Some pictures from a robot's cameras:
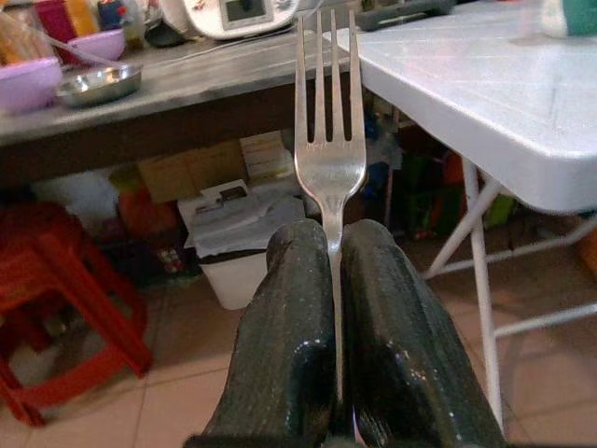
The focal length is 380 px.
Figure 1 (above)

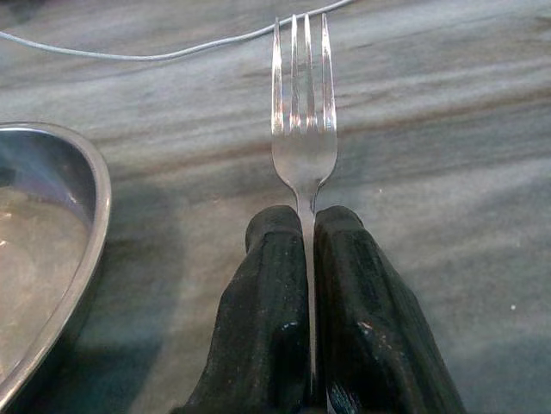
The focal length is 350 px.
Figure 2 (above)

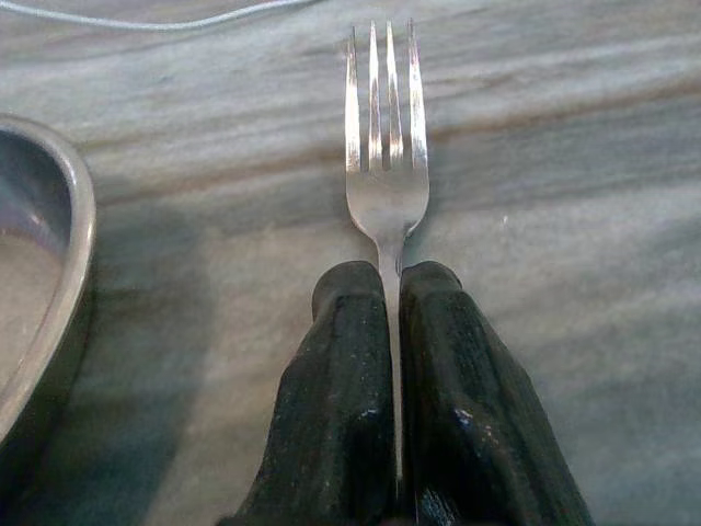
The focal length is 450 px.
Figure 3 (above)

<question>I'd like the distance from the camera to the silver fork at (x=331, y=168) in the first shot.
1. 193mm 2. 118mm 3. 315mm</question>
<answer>2.</answer>
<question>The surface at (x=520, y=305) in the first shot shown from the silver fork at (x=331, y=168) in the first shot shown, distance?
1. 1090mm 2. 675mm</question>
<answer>1.</answer>
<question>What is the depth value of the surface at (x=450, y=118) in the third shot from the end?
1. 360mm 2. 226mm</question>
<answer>1.</answer>
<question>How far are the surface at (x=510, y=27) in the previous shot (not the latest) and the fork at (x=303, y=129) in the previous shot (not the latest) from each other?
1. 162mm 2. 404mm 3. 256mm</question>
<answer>1.</answer>
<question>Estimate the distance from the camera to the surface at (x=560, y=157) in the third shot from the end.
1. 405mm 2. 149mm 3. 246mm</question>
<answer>3.</answer>
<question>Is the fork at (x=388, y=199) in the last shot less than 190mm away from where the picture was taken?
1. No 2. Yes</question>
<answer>2.</answer>
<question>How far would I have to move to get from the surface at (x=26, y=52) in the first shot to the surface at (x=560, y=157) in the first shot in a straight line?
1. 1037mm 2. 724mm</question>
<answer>1.</answer>
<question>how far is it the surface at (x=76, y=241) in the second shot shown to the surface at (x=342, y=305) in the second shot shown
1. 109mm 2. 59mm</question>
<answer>1.</answer>
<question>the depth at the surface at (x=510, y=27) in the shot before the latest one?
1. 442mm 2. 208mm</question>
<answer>2.</answer>
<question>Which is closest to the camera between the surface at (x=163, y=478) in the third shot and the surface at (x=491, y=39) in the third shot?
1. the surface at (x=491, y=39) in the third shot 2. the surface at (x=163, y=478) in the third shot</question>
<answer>2.</answer>
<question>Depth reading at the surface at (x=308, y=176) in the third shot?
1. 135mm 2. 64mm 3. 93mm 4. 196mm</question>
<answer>1.</answer>
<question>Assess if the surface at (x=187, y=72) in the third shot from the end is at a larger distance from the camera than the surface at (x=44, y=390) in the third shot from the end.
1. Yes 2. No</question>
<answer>2.</answer>
